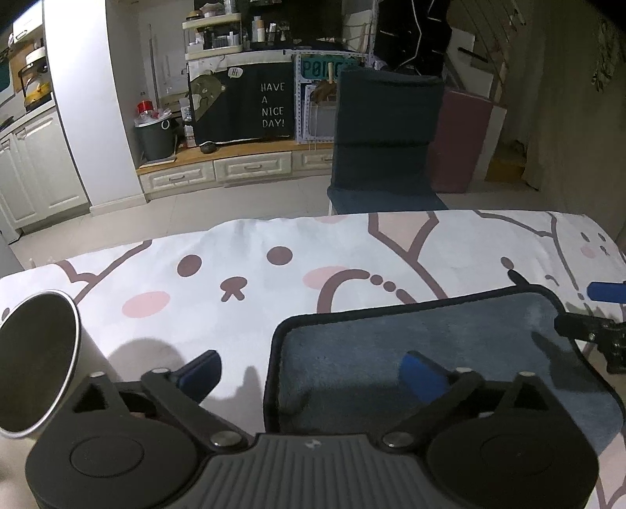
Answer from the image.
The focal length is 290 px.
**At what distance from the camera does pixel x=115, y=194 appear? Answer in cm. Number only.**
155

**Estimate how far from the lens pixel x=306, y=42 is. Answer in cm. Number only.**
139

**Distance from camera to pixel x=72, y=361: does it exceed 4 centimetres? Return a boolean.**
True

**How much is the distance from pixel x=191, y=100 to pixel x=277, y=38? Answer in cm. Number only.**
61

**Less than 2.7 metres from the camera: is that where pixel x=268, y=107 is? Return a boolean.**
True

